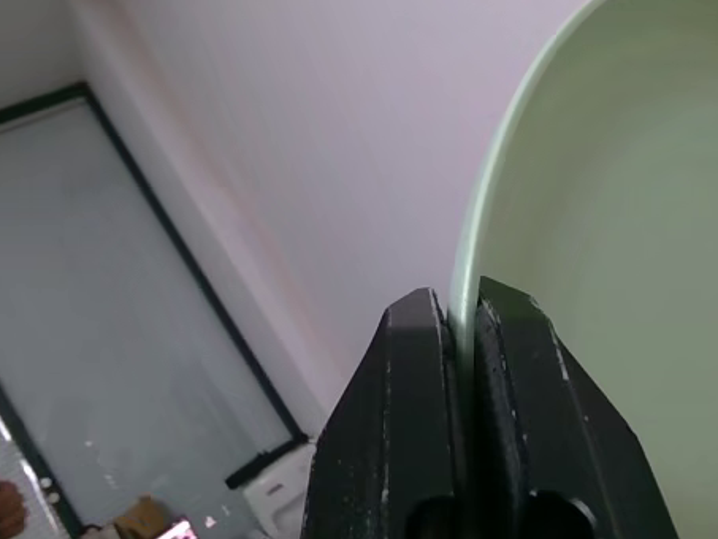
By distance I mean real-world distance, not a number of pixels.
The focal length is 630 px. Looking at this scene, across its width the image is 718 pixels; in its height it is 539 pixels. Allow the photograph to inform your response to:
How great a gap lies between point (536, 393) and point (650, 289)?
75 mm

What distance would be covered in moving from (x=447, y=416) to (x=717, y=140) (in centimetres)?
11.6

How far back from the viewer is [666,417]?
0.124 m

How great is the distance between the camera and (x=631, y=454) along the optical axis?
2.47 inches

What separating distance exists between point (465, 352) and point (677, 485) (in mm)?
72

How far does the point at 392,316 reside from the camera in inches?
3.09

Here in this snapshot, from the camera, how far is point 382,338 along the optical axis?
0.251ft

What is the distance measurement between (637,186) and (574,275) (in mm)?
27

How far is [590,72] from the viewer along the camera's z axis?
117mm

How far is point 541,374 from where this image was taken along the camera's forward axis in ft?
0.226

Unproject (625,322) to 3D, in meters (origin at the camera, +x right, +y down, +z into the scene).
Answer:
(0.055, 0.011, 0.125)

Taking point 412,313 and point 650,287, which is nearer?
point 412,313

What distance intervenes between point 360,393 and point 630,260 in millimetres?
82

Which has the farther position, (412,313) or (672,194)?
(672,194)

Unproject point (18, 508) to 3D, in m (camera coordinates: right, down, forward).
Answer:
(-0.494, 0.347, 0.931)

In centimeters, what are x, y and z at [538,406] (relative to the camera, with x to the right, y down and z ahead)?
(1.9, 1.5, 6.6)

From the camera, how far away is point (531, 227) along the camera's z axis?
0.373 ft

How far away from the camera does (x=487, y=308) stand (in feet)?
0.262

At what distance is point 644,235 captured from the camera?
0.425 feet
